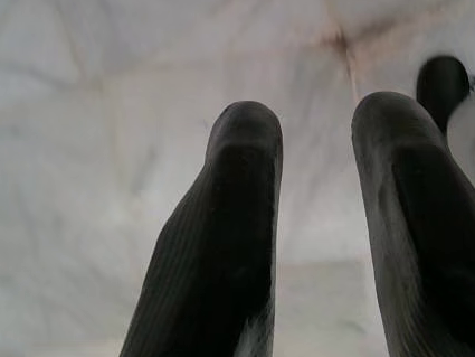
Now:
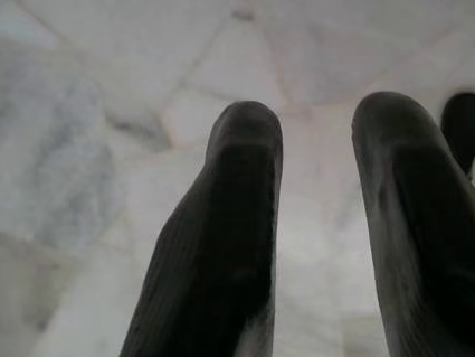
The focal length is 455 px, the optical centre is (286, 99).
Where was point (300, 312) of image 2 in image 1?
[104, 277]
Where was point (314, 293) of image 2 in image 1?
[116, 258]
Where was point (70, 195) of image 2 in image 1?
out of view
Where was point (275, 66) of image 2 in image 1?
[67, 38]
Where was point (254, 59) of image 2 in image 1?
[47, 32]
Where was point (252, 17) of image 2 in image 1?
out of view
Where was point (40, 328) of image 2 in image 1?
out of view
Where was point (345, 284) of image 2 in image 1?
[144, 248]
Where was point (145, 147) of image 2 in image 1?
out of view
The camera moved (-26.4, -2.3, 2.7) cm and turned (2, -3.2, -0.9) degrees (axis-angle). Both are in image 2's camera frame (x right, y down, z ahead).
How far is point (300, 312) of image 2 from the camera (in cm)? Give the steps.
In image 1: (104, 277)
Lens distortion: small
With the camera's turn undone = (104, 277) rotated by (-2, 3.2, 0.9) degrees = (128, 289)
Disparity in x = 128 − 300 = -172 px
Pixels from centre = 128 − 286 = -158 px
Depth = (focal length × move right − pixels from centre × move ahead) / disparity = (455 × (-26.4) − (-158) × 2.7) / (-172) = (-12012 − (-426.6)) / (-172) = -11585.4 / (-172) = 67.4 cm
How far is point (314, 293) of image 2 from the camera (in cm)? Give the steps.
In image 1: (116, 258)
Lens distortion: small
With the camera's turn undone = (116, 258) rotated by (-2, 3.2, 0.9) degrees = (140, 270)
Disparity in x = 140 − 314 = -174 px
Pixels from centre = 140 − 286 = -146 px
Depth = (focal length × move right − pixels from centre × move ahead) / disparity = (455 × (-26.4) − (-146) × 2.7) / (-174) = (-12012 − (-394.2)) / (-174) = -11617.8 / (-174) = 66.8 cm
